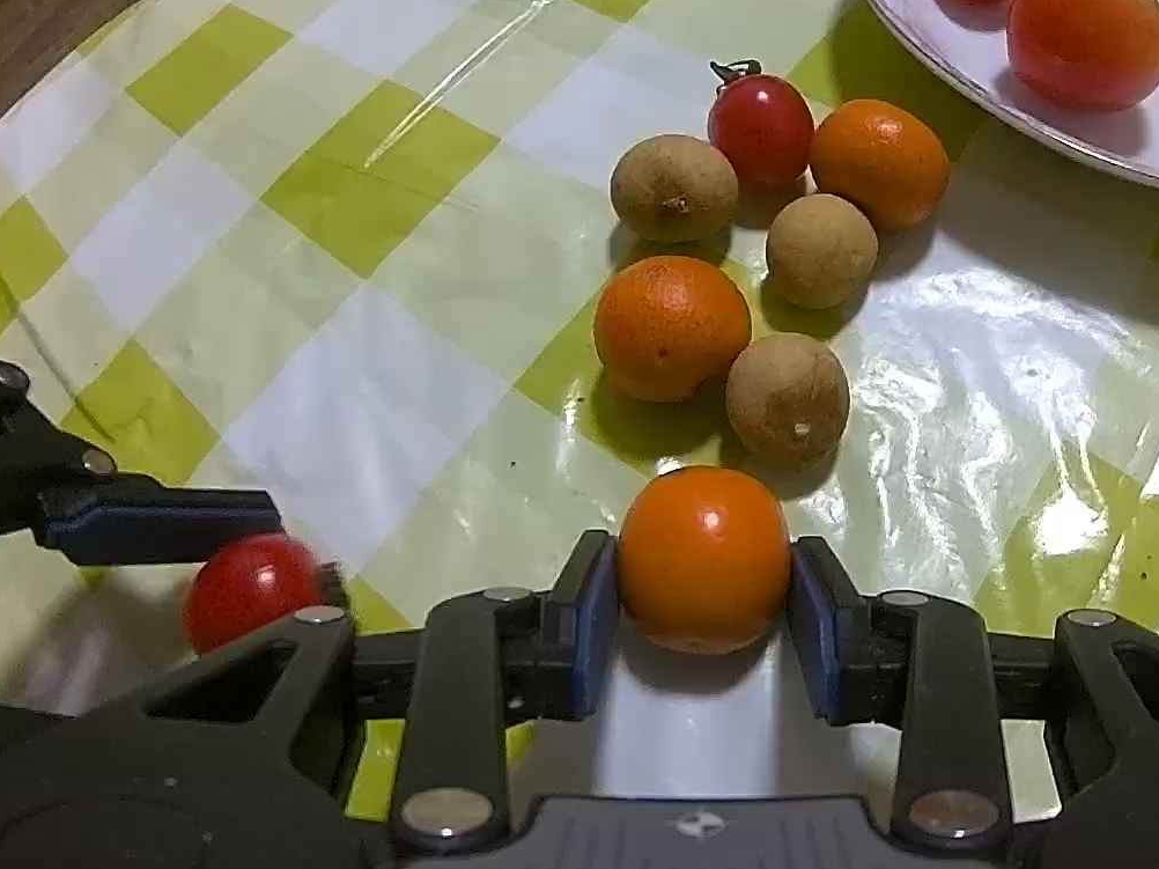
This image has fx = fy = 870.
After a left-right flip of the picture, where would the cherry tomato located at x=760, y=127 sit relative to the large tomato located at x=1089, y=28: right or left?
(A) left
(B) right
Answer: (B) right
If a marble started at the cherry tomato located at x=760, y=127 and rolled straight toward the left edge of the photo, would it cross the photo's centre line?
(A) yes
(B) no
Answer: (A) yes
